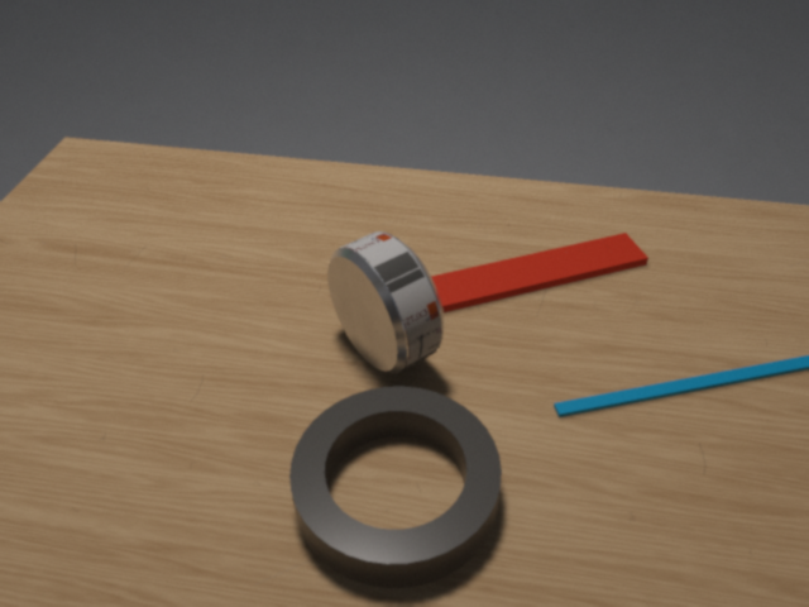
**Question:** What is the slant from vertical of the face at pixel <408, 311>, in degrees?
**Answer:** 33

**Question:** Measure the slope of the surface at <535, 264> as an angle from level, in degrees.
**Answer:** 0

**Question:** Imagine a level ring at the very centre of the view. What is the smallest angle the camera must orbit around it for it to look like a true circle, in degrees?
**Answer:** 48

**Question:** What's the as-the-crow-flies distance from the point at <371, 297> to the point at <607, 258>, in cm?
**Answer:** 20.7

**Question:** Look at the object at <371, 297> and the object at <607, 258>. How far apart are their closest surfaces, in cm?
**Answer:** 0.7

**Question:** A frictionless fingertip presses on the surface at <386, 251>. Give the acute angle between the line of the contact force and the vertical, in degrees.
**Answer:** 3

